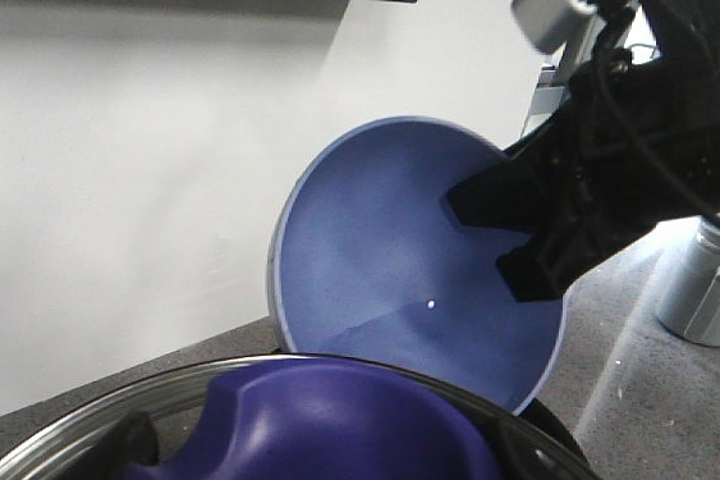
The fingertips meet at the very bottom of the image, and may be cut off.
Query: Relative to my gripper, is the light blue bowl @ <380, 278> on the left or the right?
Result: Right
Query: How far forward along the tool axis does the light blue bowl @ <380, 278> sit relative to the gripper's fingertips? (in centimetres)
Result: Approx. 21 cm
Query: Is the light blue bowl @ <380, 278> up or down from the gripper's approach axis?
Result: Down
